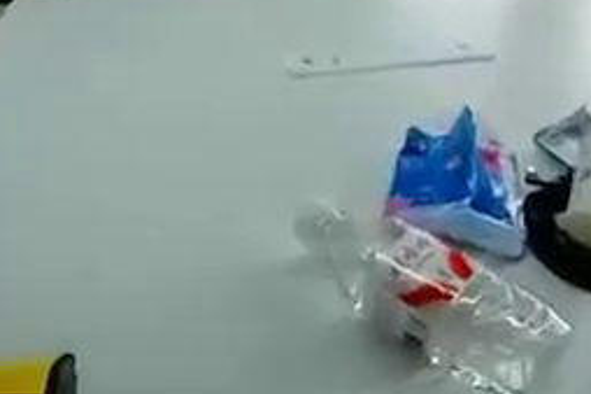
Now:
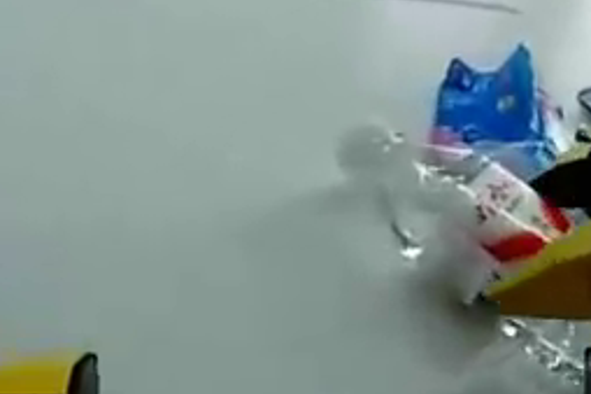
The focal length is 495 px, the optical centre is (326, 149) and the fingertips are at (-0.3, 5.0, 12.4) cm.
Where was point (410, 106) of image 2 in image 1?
[376, 172]
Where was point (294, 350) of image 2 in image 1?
[265, 387]
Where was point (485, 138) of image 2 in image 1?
[432, 200]
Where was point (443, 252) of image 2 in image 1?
[374, 304]
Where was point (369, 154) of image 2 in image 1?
[318, 232]
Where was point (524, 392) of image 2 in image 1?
out of view
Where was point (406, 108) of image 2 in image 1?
[372, 174]
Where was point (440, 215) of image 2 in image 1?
[370, 276]
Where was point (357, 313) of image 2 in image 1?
[314, 356]
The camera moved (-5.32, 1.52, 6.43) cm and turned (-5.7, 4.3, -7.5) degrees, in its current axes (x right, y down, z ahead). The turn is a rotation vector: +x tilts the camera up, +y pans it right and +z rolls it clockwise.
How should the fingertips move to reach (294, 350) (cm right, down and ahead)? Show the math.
Match in image 1: (265, 387)
Lens distortion: too large to triangulate
Depth ≈ 18.5 cm
Right of the camera ≈ -1.3 cm
Down from the camera ≈ 8.0 cm
Offset = (right, down, depth) - fingertips = (-1.3, 8.0, 18.5) - (-0.3, 5.0, 12.4) = (-1.0, 3.0, 6.1) cm
Would the fingertips close on that exact spot? no
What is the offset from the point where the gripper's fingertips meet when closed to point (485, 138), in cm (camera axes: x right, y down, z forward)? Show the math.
Match in image 1: (432, 200)
Lens distortion: small
Corrected for the turn = (432, 200) rotated by (5.7, -4.3, 7.5) degrees = (389, 161)
Parallax in x = 389 - 485 = -96 px
Pixels from centre = 389 - 326 = 63 px
Depth = (focal length × move right - pixels from centre × move ahead) / parallax = (495 × (-5.32) - 63 × 6.43) / (-96) = (-2633.4 - 405.09) / (-96) = -3038.49 / (-96) = 31.7 cm
Right of the camera ≈ 10.5 cm
Down from the camera ≈ -0.7 cm
Offset = (right, down, depth) - fingertips = (10.5, -0.7, 31.7) - (-0.3, 5.0, 12.4) = (10.8, -5.7, 19.3) cm
Would the fingertips close on that exact spot? no
